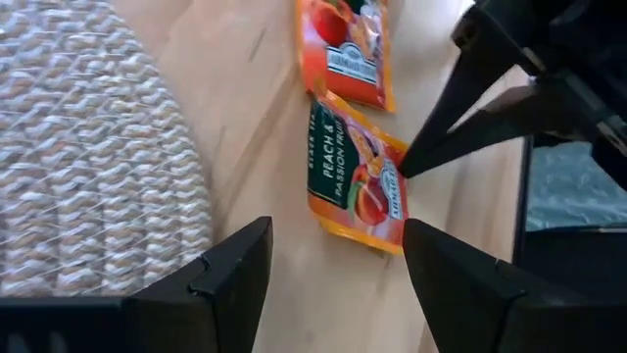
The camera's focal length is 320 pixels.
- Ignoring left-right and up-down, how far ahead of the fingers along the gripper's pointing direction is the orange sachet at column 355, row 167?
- about 0.035 metres
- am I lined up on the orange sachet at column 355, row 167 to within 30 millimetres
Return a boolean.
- true
